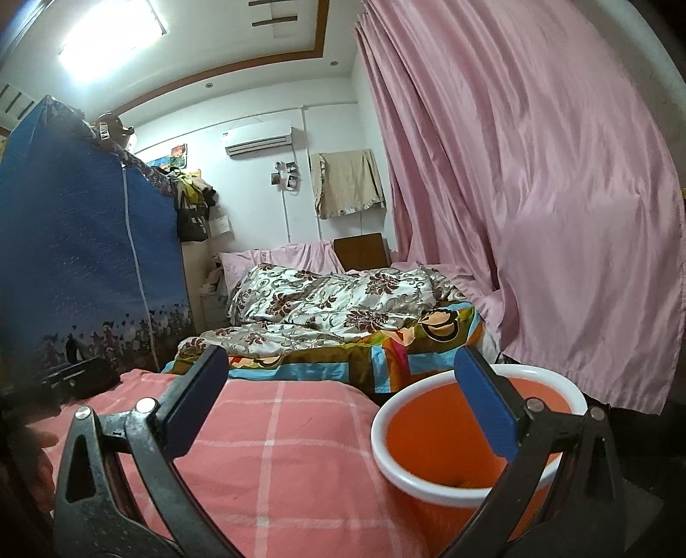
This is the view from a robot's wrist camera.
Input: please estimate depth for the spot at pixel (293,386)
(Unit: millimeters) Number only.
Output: 401
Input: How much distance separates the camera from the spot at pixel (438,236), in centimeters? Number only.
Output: 165
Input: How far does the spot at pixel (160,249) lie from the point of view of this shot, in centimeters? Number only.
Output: 155
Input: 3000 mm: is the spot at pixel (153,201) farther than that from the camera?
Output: no
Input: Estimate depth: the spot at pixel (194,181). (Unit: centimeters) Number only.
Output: 238
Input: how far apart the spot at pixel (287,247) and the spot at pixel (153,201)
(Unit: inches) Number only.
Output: 59
